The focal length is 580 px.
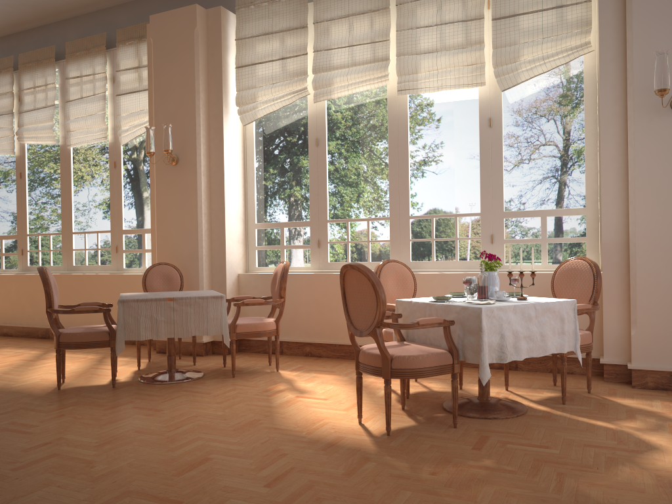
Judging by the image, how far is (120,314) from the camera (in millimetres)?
4243

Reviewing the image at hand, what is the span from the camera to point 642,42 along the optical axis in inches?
158

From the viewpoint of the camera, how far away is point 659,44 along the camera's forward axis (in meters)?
3.98

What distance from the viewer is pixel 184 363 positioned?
17.5 feet

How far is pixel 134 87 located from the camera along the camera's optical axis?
261 inches

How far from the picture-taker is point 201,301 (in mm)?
4438

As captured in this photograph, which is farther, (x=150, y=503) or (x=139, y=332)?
(x=139, y=332)

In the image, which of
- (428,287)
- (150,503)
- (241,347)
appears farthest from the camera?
(241,347)

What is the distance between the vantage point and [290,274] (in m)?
5.67

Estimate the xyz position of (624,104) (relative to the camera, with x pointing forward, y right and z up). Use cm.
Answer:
(421, 209, 112)

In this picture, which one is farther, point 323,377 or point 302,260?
point 302,260

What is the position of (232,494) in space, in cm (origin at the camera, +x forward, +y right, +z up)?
(238, -42, -96)

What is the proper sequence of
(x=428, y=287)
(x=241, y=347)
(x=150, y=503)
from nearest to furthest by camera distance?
(x=150, y=503) → (x=428, y=287) → (x=241, y=347)

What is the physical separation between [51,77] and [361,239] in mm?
4649

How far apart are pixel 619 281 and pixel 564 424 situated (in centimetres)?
148

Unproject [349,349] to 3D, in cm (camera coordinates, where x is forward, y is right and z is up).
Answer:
(540, 12, -84)

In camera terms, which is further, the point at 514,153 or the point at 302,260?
the point at 302,260

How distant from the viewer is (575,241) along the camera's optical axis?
4686 mm

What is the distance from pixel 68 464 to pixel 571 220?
3943 millimetres

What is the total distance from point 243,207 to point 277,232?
18.5 inches

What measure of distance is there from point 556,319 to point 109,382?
11.0ft

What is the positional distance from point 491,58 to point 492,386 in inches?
108

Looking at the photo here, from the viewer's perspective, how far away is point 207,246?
19.0 ft
